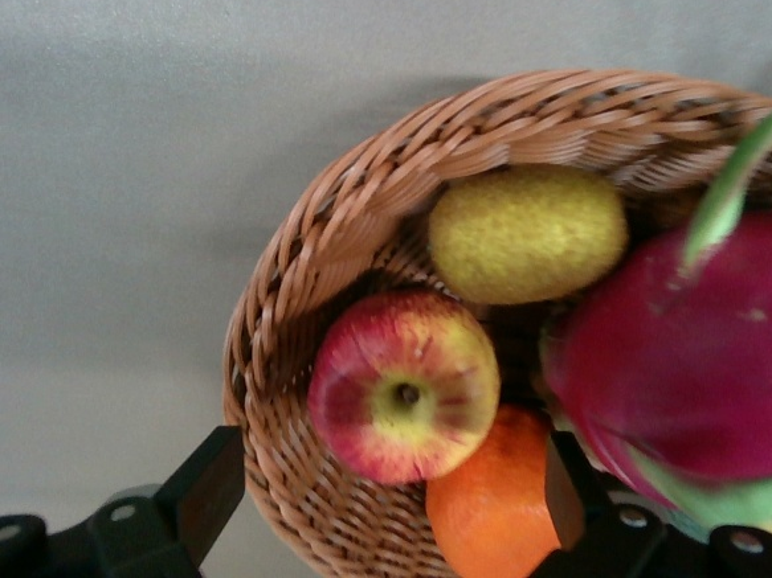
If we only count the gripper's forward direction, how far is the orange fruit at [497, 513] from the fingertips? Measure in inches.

0.8

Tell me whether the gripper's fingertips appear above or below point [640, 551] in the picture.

above

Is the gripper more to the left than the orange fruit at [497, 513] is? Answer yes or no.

yes

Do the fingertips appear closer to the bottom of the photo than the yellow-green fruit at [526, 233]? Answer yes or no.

yes

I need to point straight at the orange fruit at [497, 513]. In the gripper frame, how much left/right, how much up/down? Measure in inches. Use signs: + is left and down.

[-1.4, 1.2]

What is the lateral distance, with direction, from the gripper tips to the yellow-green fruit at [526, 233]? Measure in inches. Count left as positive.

-1.6

